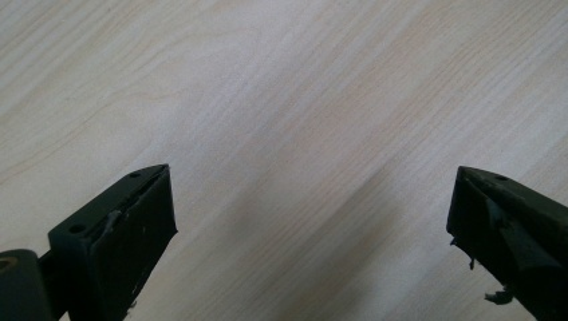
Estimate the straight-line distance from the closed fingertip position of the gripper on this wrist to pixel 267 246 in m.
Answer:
0.037

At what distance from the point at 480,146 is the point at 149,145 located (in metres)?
0.147

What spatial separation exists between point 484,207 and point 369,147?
0.058 m

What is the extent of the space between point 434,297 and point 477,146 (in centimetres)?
6.8

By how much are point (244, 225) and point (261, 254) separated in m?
0.015

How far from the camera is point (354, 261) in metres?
0.124

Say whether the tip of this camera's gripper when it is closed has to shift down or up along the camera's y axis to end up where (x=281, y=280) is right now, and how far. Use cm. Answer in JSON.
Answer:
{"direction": "down", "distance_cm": 4.4}

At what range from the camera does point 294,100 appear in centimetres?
13.1

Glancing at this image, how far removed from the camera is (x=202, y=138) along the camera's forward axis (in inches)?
5.17

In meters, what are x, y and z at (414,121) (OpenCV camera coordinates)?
(0.058, -0.018, 0.128)

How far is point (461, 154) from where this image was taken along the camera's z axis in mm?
126

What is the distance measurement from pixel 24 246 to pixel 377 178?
0.527 ft

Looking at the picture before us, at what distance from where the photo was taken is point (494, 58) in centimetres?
12.9

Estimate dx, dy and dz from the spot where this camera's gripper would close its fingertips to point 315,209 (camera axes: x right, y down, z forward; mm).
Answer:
(4, 14, 13)

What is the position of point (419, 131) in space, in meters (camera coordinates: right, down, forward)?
(0.060, -0.013, 0.128)

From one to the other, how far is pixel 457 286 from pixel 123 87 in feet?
0.566

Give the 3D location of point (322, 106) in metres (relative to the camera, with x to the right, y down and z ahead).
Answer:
(0.017, -0.024, 0.130)

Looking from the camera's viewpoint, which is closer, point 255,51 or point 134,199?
point 134,199

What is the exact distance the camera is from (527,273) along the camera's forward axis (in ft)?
0.208

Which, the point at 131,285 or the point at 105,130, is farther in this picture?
the point at 105,130

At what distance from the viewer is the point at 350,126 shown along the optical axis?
12.9cm

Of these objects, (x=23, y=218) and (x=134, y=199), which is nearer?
(x=134, y=199)

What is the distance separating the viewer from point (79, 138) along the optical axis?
0.133m

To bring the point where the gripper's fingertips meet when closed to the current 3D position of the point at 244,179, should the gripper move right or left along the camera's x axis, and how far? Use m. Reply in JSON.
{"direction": "left", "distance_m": 0.027}

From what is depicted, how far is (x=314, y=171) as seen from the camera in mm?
128
